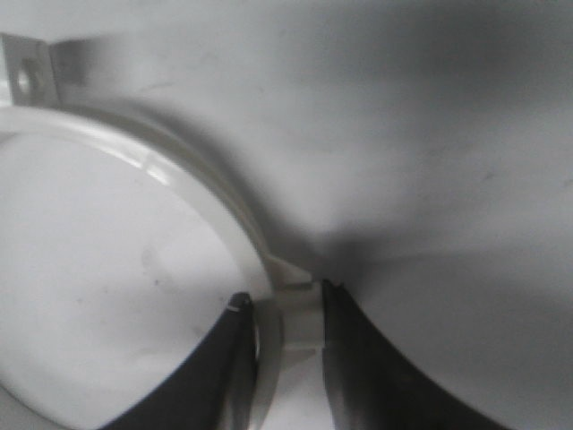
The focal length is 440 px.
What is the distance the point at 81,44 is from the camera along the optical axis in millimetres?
122

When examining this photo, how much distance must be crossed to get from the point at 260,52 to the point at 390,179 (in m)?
0.05

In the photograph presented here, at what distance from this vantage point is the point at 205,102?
12.2cm

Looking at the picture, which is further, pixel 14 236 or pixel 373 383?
pixel 14 236

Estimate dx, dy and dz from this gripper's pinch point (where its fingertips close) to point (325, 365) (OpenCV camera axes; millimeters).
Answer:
(8, 11, 1)

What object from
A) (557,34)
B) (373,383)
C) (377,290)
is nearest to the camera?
(373,383)

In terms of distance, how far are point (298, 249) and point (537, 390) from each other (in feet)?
0.27

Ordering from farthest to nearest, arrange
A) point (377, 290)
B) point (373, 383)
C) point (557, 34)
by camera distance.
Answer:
point (377, 290)
point (557, 34)
point (373, 383)

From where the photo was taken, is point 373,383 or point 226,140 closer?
point 373,383

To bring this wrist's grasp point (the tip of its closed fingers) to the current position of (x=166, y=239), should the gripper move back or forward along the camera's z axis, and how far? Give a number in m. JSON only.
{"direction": "forward", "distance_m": 0.018}

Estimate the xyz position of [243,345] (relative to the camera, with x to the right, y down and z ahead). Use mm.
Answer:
(-8, 28, 89)

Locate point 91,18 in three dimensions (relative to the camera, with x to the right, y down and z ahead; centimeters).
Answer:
(-5.2, -5.0, 12.0)

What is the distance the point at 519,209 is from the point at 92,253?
12.5 cm

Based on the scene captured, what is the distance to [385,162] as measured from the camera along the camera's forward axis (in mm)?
120

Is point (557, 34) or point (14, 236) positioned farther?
point (14, 236)

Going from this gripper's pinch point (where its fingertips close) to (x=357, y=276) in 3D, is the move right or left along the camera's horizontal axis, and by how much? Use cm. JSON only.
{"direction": "right", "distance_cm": 1.9}

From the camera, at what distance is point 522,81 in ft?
0.36

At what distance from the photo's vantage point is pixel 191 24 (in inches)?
4.65

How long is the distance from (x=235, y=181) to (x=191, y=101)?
0.03m

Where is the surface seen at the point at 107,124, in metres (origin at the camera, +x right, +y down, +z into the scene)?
(-0.041, -0.019, 0.103)

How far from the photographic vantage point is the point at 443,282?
4.96 inches

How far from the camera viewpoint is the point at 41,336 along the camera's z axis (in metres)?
0.15

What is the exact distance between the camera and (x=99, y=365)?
0.15m

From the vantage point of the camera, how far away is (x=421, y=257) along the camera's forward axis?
0.410 ft

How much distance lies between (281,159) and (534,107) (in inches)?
2.59

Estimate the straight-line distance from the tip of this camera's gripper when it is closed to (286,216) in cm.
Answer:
3.1

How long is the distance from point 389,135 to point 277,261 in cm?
4.5
